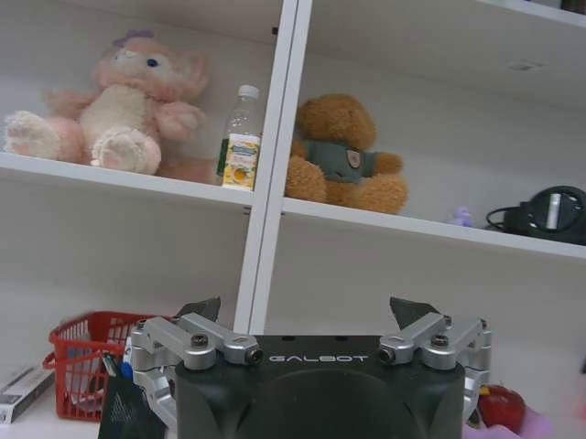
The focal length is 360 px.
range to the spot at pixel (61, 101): 0.56 m
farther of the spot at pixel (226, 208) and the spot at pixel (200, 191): the spot at pixel (226, 208)
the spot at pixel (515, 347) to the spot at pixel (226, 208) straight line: 0.67 m
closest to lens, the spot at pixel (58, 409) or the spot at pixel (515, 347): the spot at pixel (58, 409)
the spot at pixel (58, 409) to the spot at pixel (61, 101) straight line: 0.46 m
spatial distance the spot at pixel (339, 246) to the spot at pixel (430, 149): 0.28 m
